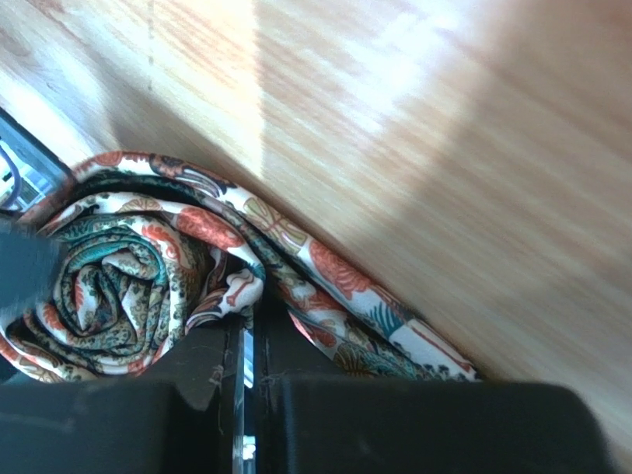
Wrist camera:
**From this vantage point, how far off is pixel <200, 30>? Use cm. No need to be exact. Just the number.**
7

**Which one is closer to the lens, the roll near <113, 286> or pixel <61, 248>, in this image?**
pixel <61, 248>

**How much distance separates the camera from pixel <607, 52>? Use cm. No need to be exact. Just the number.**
4

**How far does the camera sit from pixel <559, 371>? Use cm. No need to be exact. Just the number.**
8

